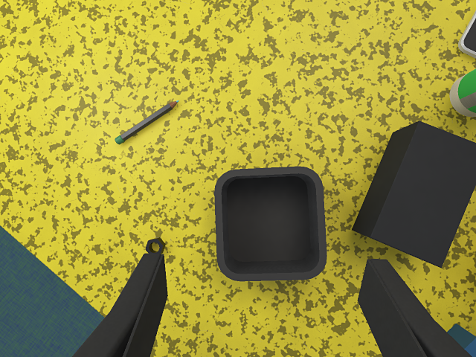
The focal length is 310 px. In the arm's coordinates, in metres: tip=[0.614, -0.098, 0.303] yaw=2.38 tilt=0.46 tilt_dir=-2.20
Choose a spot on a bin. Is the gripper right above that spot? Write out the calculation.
Bin: at (270, 224)
Where the gripper would land: (260, 218)
Error right in the image ~ 0.011 m
Error up in the image ~ -0.007 m
Image right, in the arm's axes = (cos(yaw), sin(yaw)) = (cos(2.38), sin(2.38)) = (-0.724, 0.690)
Image up, in the arm's axes = (-sin(yaw), cos(yaw)) = (-0.690, -0.724)
Move = error right * image right + error up * image up = 0.011 * (-0.724, 0.690) + (-0.007) * (-0.690, -0.724) = (-0.003, 0.013) m
New position = tip + move = (0.614, -0.098) + (-0.003, 0.013) = (0.611, -0.085) m
Length of the move = sqrt((-0.003)**2 + 0.013**2) = 0.013 m
Lined up (within 0.02 m)? 0.013 < 0.02, so yes
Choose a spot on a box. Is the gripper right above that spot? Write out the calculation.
Box: at (419, 192)
Where the gripper would land: (260, 218)
Error right in the image ~ 0.151 m
Error up in the image ~ 0.034 m
Image right, in the arm's axes = (cos(yaw), sin(yaw)) = (cos(2.38), sin(2.38)) = (-0.724, 0.690)
Image up, in the arm's axes = (-sin(yaw), cos(yaw)) = (-0.690, -0.724)
Move = error right * image right + error up * image up = 0.151 * (-0.724, 0.690) + 0.034 * (-0.690, -0.724) = (-0.133, 0.080) m
New position = tip + move = (0.614, -0.098) + (-0.133, 0.080) = (0.481, -0.018) m
Length of the move = sqrt((-0.133)**2 + 0.080**2) = 0.155 m
Lined up (within 0.02 m)? 0.155 >= 0.02, so no
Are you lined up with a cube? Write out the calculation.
Cube: at (464, 338)
Where the gripper would land: (260, 218)
Error right in the image ~ 0.216 m
Error up in the image ~ -0.118 m
Image right, in the arm's axes = (cos(yaw), sin(yaw)) = (cos(2.38), sin(2.38)) = (-0.724, 0.690)
Image up, in the arm's axes = (-sin(yaw), cos(yaw)) = (-0.690, -0.724)
Move = error right * image right + error up * image up = 0.216 * (-0.724, 0.690) + (-0.118) * (-0.690, -0.724) = (-0.075, 0.234) m
New position = tip + move = (0.614, -0.098) + (-0.075, 0.234) = (0.539, 0.136) m
Length of the move = sqrt((-0.075)**2 + 0.234**2) = 0.246 m
Lined up (within 0.02 m)? 0.246 >= 0.02, so no
